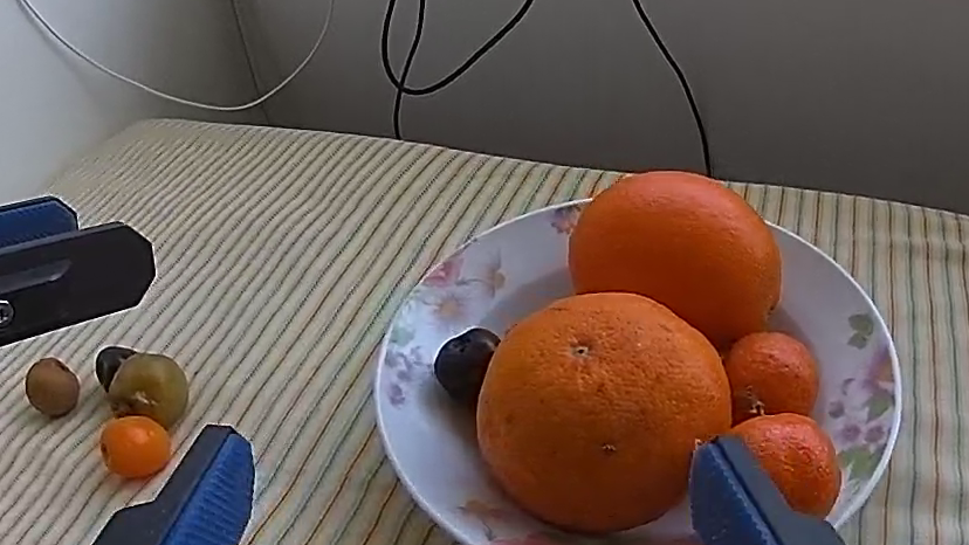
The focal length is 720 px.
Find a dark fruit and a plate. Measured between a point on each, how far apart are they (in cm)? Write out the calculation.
Dark fruit: at (464, 356), depth: about 23.7 cm
Plate: at (509, 271), depth: about 28.8 cm
Gap in the image plane: about 3.2 cm
Depth gap = 28.8 - 23.7 = 5.1 cm
Distance = sqrt(gap in the image plane^2 + depth gap^2) = sqrt(3.2^2 + 5.1^2) = 6.0 cm
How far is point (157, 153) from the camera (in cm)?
47.1
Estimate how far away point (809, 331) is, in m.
0.24
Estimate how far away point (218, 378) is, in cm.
29.4
